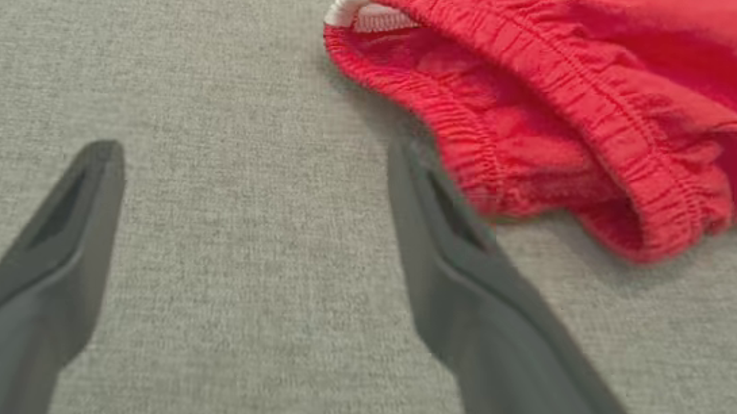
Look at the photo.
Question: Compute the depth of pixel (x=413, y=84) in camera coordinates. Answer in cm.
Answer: Roughly 23 centimeters.

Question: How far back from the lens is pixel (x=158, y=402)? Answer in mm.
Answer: Somewhere near 161 millimeters.

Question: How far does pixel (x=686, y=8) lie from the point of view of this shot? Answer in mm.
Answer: The depth is 219 millimeters.

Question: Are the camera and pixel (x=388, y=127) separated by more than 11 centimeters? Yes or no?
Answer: yes

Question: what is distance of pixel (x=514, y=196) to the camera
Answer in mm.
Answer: Maybe 211 millimeters.

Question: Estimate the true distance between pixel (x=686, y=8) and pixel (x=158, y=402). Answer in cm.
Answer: It comes to 19 centimeters.

